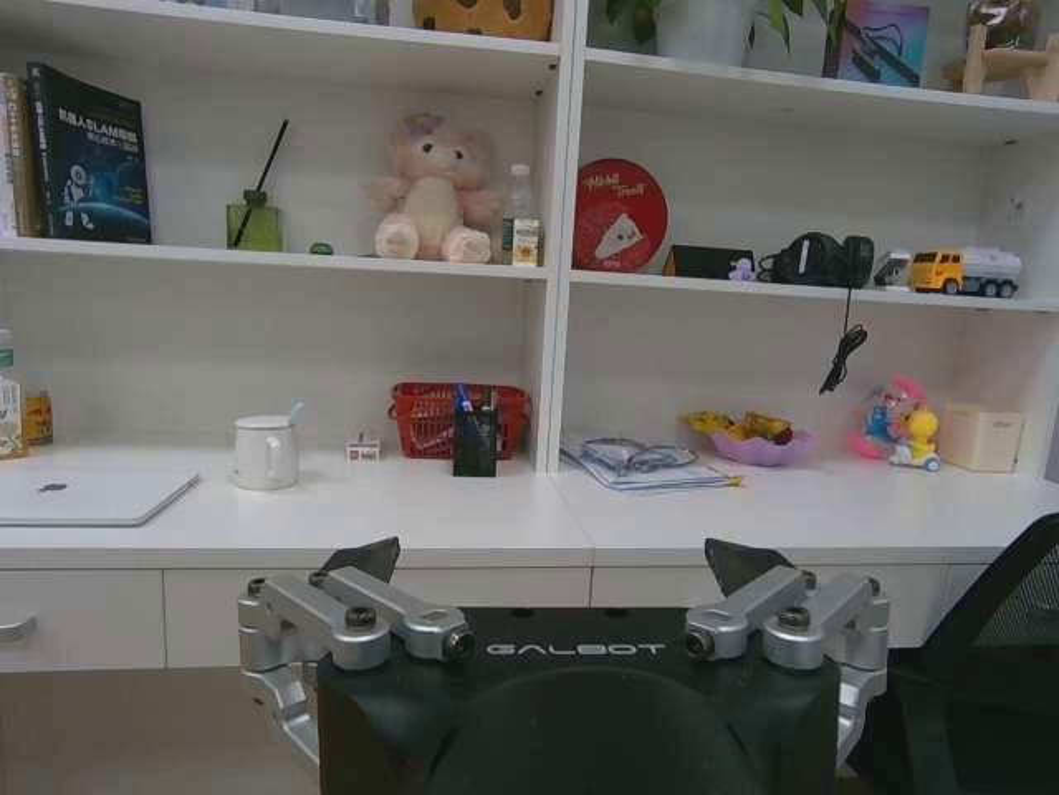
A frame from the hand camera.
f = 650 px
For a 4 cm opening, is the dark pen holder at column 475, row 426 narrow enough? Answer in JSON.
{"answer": false}
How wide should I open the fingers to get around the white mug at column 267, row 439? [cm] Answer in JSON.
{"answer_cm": 8.7}
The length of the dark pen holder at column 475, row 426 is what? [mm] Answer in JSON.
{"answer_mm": 108}
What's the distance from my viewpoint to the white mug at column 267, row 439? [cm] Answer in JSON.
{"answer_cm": 92.6}
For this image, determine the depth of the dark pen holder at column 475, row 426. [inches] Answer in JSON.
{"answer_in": 41.6}
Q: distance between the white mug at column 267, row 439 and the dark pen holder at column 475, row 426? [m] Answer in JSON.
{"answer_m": 0.319}
